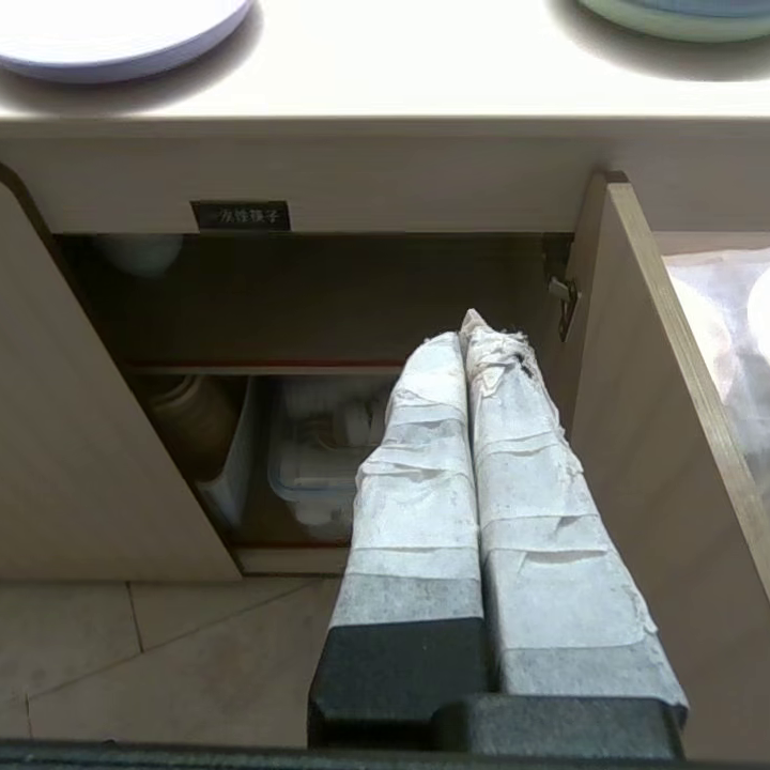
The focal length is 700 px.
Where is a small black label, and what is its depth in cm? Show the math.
Position in the image: (221, 215)
Endpoints: (195, 216), (289, 216)
Apparent size = 289 - 195 = 94 px
True size ≈ 6.5 cm
Distance = focal length · true size / apparent size = 700 · 6.5 / 94 = 48.4 cm
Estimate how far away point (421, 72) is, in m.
0.42
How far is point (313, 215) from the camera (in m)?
0.47
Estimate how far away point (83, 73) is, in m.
0.40
